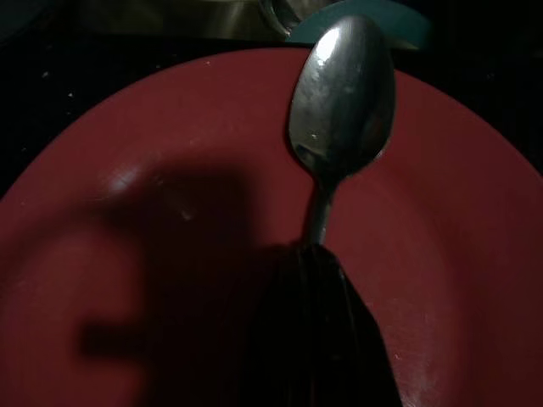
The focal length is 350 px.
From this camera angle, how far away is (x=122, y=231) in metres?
0.119

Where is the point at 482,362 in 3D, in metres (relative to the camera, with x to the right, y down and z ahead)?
(0.067, 0.053, 0.112)

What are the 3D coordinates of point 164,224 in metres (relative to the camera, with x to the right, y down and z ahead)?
(-0.038, 0.008, 0.120)

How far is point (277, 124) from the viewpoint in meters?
0.129

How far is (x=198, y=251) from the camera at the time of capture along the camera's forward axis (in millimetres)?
119

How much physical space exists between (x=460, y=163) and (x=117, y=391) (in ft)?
0.465

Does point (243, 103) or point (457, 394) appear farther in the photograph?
point (243, 103)

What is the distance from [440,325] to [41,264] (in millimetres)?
134

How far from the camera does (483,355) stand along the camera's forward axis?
113mm

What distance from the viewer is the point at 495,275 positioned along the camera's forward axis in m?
0.119

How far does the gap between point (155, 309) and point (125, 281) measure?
16 millimetres

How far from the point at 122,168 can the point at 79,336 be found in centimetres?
6.2

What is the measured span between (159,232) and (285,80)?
0.230 ft

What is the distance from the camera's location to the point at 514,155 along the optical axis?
11.9 cm

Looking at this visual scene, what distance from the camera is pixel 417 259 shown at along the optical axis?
4.59 inches

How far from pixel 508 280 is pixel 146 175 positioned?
0.137 metres

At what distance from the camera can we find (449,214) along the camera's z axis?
131 millimetres

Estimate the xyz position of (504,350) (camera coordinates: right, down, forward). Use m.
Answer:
(0.073, 0.048, 0.109)

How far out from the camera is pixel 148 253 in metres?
0.123
